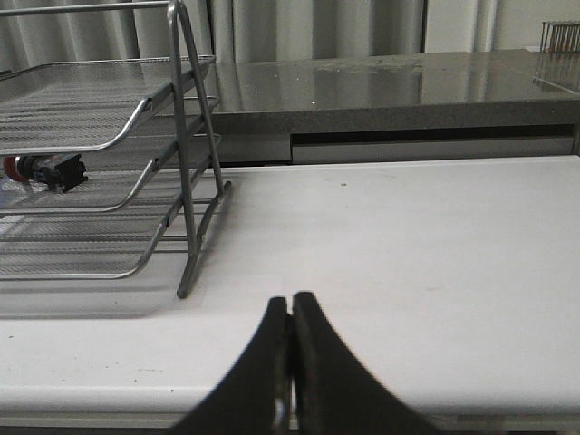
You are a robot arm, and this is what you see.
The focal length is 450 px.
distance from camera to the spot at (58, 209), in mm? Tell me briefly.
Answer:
Relative to the camera, the spot at (58, 209) sits at a depth of 388 mm.
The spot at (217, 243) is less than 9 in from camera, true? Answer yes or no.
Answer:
No.
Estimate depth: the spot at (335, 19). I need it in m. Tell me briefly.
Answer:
Relative to the camera, the spot at (335, 19) sits at a depth of 1.520 m.
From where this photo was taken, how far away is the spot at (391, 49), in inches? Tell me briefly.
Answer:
From the lens, the spot at (391, 49) is about 59.9 in away.
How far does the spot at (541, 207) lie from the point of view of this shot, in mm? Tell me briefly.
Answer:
From where the picture was taken, the spot at (541, 207) is about 575 mm away.
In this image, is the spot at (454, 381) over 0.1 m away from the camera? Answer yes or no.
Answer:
Yes.
